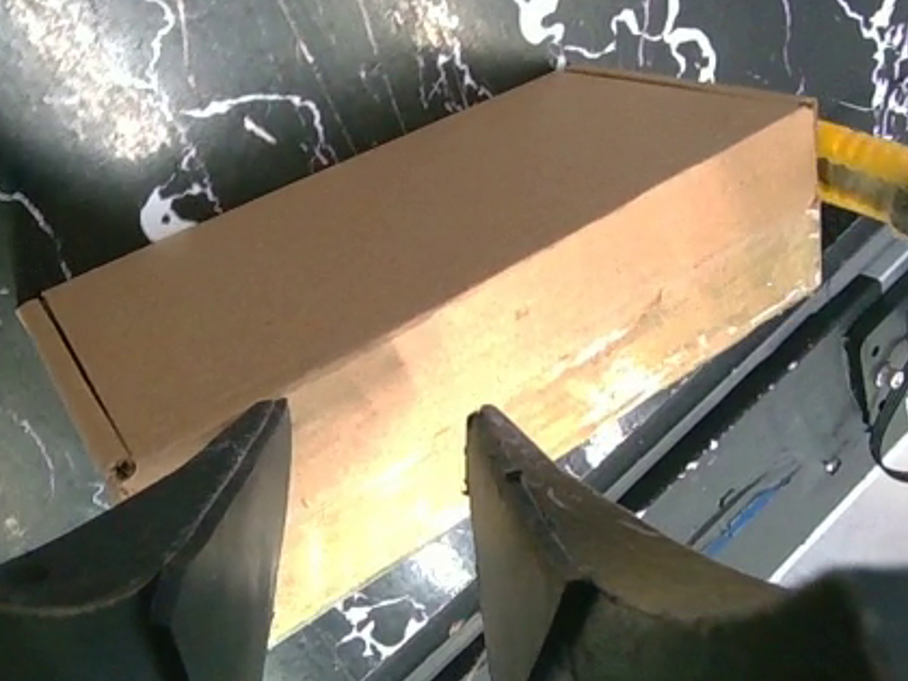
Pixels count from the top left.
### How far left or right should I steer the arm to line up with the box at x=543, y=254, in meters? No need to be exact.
Right 0.03 meters

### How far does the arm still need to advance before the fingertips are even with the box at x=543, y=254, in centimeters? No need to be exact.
4 centimeters

